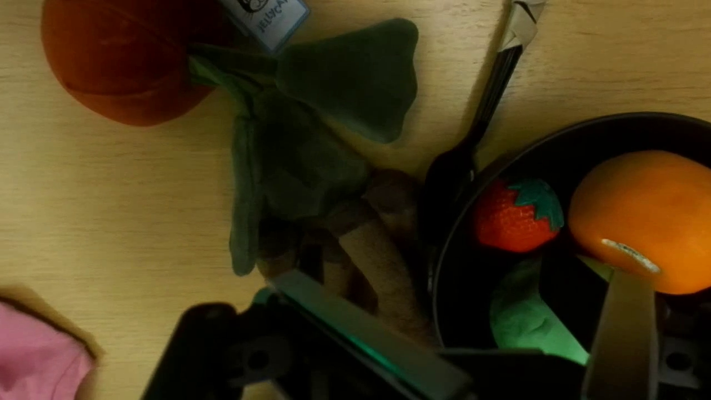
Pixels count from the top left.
### Could you tell me whether the dimpled red strawberry would fit into a gap 0.87 in wide?
No

### Is the dimpled red strawberry or is the dark spoon the farther one from the camera?
The dark spoon

